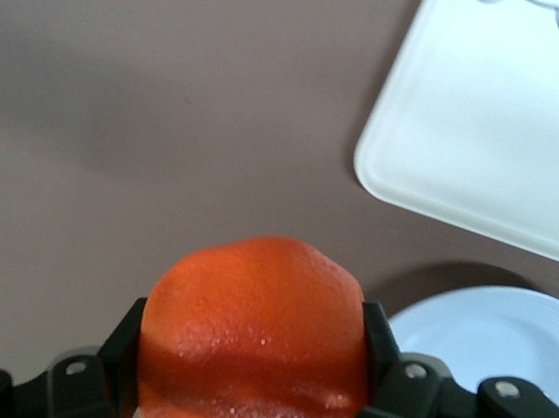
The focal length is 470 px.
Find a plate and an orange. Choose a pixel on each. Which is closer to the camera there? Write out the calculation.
Plate: at (492, 330), depth: about 39.7 cm
Orange: at (253, 345), depth: about 12.0 cm
Comparison: 12.0 < 39.7
Answer: orange
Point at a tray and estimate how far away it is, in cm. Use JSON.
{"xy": [521, 123], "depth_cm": 34.0}
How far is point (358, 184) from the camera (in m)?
0.36
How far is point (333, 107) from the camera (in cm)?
34.4
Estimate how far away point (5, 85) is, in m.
0.34
